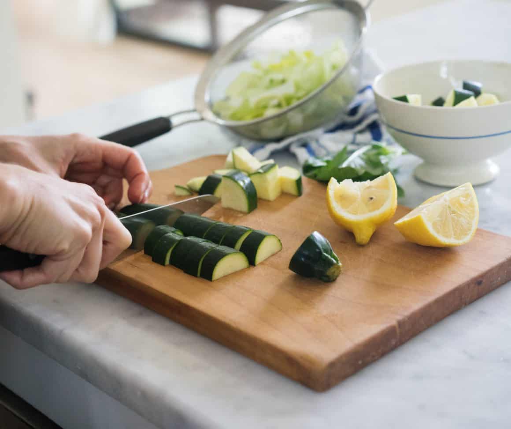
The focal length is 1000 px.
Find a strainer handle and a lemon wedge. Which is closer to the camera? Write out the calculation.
Strainer handle: pixel (149, 130), depth ≈ 124.7 cm
Lemon wedge: pixel (443, 219), depth ≈ 100.2 cm
Comparison: 100.2 < 124.7
Closer to the camera: lemon wedge
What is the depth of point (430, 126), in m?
1.12
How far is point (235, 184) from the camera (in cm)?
111.0
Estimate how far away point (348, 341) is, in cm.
88.5
